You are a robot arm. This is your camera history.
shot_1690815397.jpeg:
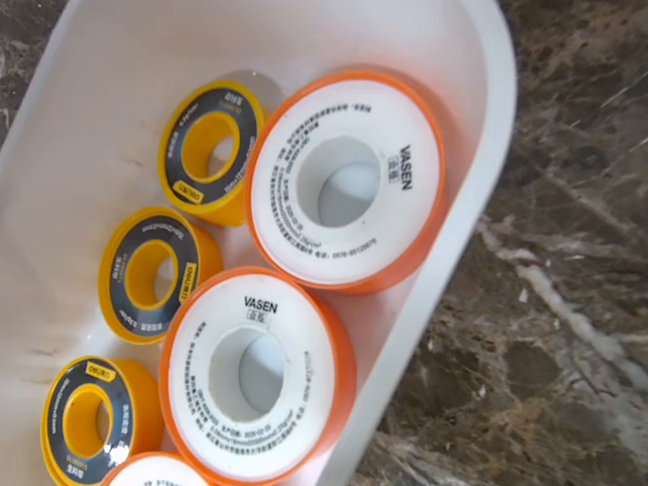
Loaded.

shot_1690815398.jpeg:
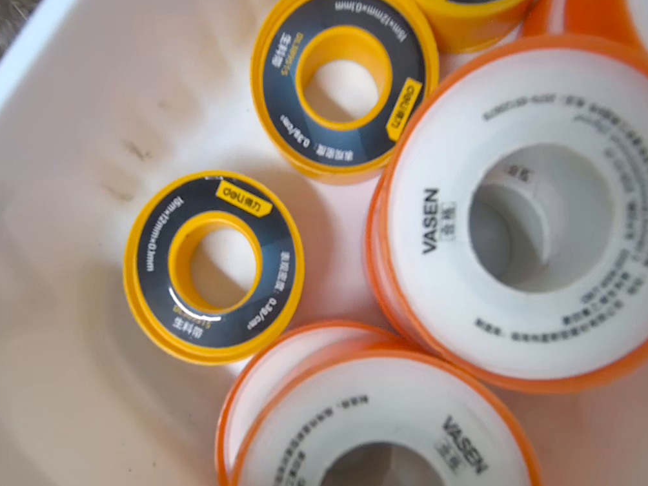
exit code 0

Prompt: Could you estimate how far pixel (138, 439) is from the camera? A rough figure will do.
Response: 13 cm.

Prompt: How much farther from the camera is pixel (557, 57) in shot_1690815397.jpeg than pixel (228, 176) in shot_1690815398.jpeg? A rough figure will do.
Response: 3 cm.

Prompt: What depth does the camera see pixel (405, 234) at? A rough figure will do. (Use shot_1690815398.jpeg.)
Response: 10 cm.

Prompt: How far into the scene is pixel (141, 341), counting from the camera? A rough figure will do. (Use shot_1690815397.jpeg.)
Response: 17 cm.

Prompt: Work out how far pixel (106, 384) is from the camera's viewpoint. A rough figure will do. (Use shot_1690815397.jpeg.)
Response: 18 cm.

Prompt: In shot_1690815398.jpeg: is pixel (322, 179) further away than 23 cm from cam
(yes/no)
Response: No.

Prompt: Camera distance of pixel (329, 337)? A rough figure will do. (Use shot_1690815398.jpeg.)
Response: 12 cm.

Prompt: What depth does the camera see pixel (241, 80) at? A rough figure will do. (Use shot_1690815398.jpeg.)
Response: 15 cm.

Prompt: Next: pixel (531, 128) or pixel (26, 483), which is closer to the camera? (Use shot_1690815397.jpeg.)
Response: Pixel (531, 128).

